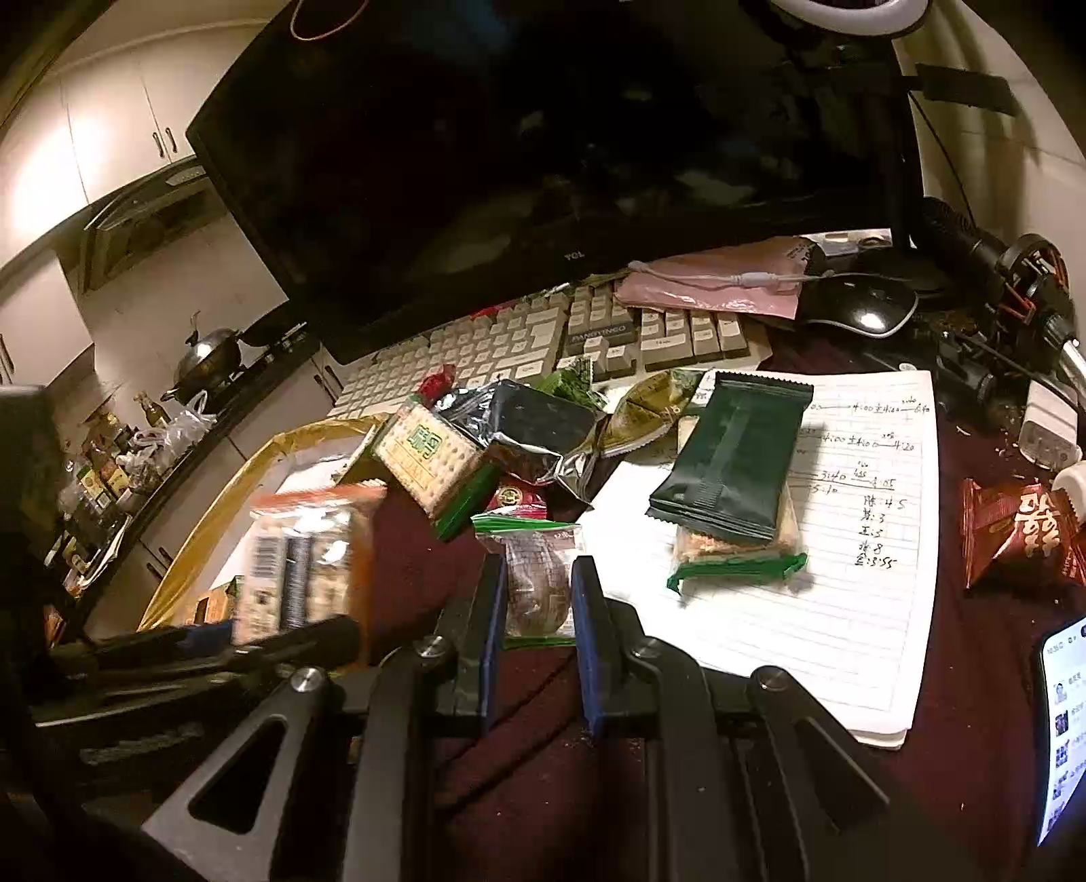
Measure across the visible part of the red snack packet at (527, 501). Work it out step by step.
Actual size ≈ 3.0 cm
Endpoints: (494, 492), (547, 507)
Size in pixels = √((547 - 494)² + (507 - 492)²) = 55 px
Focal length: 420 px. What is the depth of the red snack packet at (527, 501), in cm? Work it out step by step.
Depth = focal length × actual size / size in pixels = 420 × 3.0 / 55 = 22.9 cm
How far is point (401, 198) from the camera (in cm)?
33.6
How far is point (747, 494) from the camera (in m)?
0.14
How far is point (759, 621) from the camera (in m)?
0.13
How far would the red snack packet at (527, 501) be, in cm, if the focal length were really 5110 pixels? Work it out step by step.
Depth = focal length × actual size / size in pixels = 5110 × 3.0 / 55 = 278.7 cm
